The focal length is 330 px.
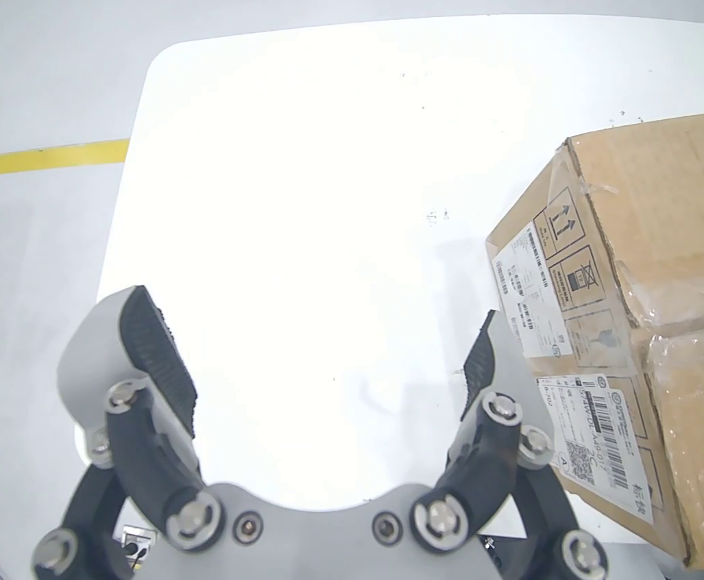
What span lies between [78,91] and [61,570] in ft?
6.018

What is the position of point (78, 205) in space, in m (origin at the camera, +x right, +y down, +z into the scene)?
(-1.023, -0.322, 1.111)

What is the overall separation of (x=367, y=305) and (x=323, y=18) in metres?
1.353

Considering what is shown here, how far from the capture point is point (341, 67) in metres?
0.418

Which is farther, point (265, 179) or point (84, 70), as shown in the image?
point (84, 70)

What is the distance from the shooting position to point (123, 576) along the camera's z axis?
0.061 m

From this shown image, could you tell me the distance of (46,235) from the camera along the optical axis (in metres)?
1.095

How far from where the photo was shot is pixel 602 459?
0.209m

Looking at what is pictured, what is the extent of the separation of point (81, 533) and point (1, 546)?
1.596 metres

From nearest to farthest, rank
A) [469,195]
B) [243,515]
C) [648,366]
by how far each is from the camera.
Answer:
[243,515]
[648,366]
[469,195]

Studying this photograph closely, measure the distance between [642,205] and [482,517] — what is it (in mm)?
206

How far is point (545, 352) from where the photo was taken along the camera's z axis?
263 mm

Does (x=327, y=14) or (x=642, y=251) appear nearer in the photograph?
(x=642, y=251)

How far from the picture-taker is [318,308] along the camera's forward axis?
1.168 ft

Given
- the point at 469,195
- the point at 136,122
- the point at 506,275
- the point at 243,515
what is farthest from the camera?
the point at 136,122

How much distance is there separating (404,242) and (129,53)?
1627 millimetres

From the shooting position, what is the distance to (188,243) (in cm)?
38.3

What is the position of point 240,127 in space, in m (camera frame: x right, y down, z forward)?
(-0.143, -0.211, 0.410)

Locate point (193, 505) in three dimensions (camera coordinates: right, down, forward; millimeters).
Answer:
(-29, 40, 55)

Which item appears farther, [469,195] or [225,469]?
[469,195]

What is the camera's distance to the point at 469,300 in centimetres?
34.7

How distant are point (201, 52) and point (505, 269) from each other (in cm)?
49.6

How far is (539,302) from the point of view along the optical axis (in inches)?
10.31
